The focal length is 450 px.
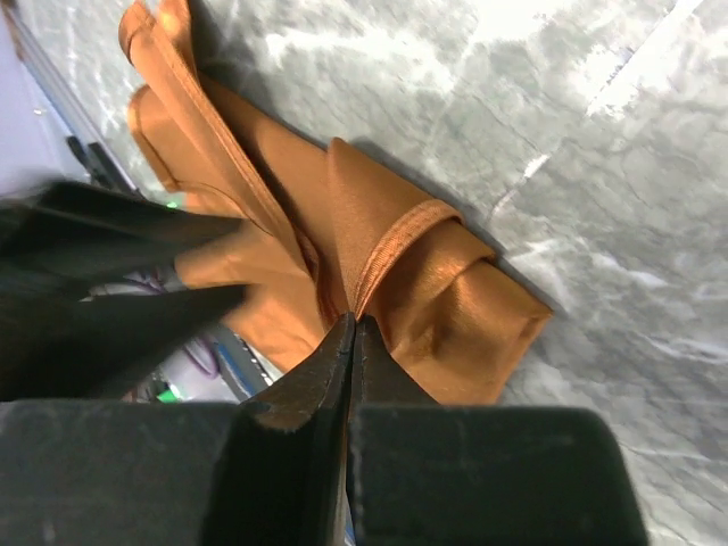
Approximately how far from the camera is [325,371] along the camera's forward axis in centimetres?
9.5

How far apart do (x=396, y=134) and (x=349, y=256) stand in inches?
1.87

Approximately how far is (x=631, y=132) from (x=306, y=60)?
0.12 metres

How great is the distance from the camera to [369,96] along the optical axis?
0.514ft

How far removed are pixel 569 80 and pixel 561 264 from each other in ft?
0.17

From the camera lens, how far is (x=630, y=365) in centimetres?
12.8

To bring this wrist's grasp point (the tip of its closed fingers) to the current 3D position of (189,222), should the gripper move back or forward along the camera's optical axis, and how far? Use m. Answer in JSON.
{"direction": "forward", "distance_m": 0.033}

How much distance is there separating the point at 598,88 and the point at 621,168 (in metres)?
0.02

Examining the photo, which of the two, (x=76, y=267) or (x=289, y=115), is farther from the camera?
(x=289, y=115)

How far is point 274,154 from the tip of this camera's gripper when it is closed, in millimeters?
88

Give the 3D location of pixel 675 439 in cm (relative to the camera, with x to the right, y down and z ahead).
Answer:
(8.8, 4.9, 12.8)

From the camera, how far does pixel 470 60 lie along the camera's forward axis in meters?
0.12

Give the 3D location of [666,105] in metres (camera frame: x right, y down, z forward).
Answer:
(0.063, -0.036, 0.095)

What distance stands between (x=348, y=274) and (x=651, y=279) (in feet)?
0.28

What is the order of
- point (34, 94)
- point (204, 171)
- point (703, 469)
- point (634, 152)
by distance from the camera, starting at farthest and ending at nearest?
point (34, 94), point (204, 171), point (703, 469), point (634, 152)

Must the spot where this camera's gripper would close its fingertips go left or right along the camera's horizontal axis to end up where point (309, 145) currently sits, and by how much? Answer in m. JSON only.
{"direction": "left", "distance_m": 0.021}

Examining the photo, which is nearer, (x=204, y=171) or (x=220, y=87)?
(x=220, y=87)

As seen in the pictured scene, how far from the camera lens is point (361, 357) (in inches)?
4.08

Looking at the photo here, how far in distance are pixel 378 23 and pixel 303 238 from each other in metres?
0.10

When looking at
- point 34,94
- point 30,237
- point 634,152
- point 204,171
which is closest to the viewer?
point 634,152

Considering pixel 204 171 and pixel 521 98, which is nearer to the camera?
pixel 521 98

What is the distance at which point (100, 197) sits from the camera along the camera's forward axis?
0.17 metres

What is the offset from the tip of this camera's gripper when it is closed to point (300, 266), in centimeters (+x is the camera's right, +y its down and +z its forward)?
(-3.0, -2.0, 6.9)

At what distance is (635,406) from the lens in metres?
0.13

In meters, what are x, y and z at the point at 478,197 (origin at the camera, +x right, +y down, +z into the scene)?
(0.033, -0.023, 0.142)

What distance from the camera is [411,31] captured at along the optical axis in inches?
5.23

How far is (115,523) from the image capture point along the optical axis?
0.03 metres
